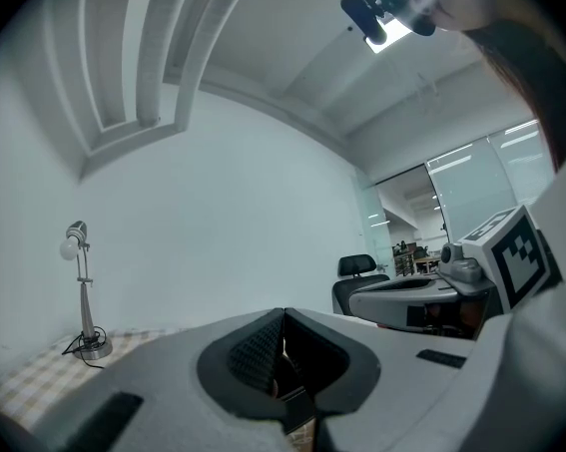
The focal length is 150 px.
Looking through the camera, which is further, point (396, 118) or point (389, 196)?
point (389, 196)

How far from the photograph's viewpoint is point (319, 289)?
3.459 ft

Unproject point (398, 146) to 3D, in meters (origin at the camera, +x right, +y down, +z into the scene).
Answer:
(1.942, -1.375, 2.025)

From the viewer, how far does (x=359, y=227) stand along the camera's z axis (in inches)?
66.20

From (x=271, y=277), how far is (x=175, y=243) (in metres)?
0.548

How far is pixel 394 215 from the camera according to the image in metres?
3.635

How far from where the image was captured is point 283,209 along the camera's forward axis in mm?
1054

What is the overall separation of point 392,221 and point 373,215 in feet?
9.746

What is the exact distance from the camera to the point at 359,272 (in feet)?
4.117

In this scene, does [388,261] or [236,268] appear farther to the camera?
[388,261]

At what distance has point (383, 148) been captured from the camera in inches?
87.74

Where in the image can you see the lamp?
(81, 290)

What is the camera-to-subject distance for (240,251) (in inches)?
31.09

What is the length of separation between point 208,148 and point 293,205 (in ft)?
2.326

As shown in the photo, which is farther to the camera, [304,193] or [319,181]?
[319,181]

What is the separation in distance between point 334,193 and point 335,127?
183.3cm

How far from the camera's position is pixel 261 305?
2.520ft

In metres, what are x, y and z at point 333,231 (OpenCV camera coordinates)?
(0.467, 0.052, 1.337)
